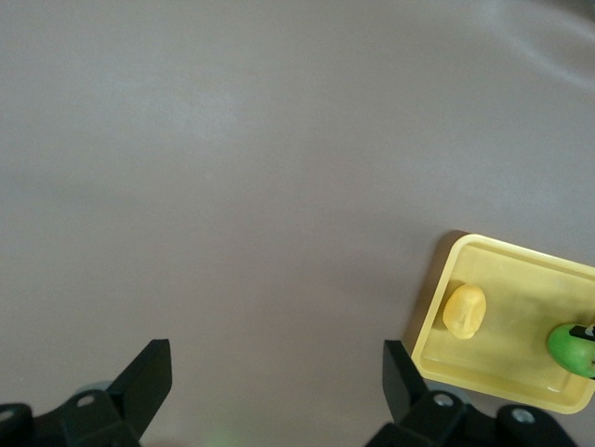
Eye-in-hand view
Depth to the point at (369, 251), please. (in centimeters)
approx. 60.0cm

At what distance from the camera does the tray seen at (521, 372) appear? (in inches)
approx. 24.9in

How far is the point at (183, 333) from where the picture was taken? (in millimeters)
approx. 630mm

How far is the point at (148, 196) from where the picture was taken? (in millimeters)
approx. 590mm

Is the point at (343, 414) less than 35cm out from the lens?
no

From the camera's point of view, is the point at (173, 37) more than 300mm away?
yes

